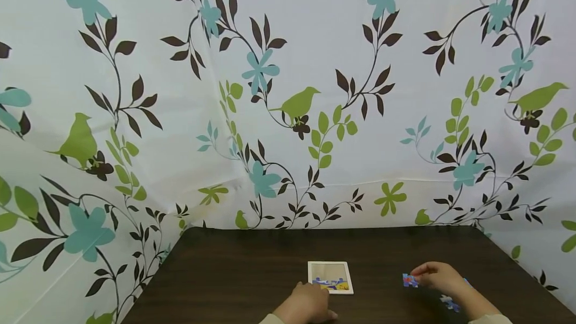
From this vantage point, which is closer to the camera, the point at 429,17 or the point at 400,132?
the point at 429,17

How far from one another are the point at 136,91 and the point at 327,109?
396mm

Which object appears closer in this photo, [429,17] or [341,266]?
[429,17]

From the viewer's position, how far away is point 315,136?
1.973 ft

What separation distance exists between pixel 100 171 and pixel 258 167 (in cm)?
31.3

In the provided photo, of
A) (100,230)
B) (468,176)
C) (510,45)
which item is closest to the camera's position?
(100,230)

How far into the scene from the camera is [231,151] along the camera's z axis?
2.248ft

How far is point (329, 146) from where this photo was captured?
614 mm

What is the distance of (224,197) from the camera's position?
0.78 meters

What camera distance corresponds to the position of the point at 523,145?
0.61m

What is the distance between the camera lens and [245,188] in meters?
0.74

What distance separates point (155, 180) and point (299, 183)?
350 millimetres

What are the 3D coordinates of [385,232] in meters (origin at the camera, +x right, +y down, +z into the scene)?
(0.343, 0.274, 0.845)

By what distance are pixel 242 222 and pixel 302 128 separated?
40.0 centimetres

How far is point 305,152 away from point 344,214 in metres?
0.27

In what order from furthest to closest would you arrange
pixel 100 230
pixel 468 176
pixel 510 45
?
pixel 468 176 → pixel 510 45 → pixel 100 230

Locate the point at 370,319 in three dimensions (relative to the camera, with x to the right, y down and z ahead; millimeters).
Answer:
(180, 382, 516)

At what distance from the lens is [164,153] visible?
0.57 m

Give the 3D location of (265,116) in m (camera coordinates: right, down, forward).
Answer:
(-0.051, -0.114, 0.570)

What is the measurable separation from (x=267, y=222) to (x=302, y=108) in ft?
1.31

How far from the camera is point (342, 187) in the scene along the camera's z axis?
0.68 metres

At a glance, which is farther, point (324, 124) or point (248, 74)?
point (324, 124)

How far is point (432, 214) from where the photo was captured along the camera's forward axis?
30.11 inches
